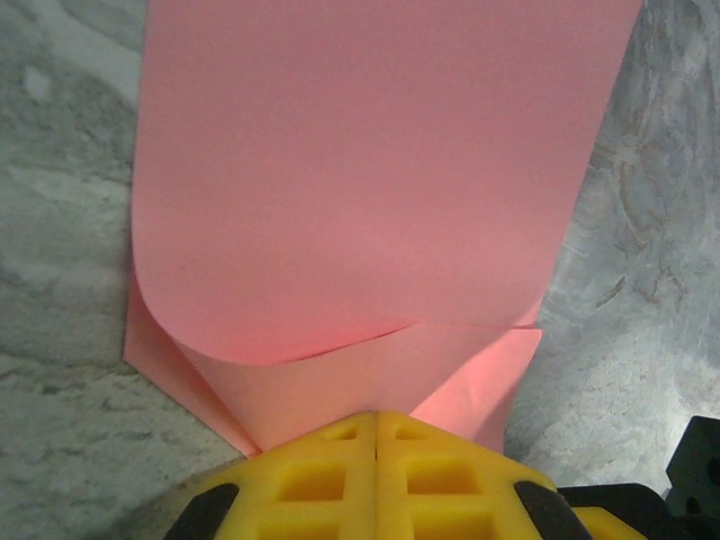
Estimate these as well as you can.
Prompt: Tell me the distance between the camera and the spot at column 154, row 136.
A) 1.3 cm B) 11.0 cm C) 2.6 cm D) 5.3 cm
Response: D) 5.3 cm

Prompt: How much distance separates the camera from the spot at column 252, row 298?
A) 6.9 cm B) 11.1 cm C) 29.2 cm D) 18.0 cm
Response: A) 6.9 cm

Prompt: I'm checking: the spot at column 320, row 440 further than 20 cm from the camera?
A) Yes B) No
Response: B) No

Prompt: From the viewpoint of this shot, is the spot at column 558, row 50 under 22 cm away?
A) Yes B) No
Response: A) Yes

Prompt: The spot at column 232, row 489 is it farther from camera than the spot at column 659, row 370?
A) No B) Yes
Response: A) No

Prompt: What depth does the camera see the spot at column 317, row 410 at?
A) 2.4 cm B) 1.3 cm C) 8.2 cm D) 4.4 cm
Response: C) 8.2 cm

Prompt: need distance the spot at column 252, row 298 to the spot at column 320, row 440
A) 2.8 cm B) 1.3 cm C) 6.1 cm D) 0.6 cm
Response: A) 2.8 cm

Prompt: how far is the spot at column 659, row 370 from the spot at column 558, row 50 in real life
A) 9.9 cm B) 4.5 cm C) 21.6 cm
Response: C) 21.6 cm

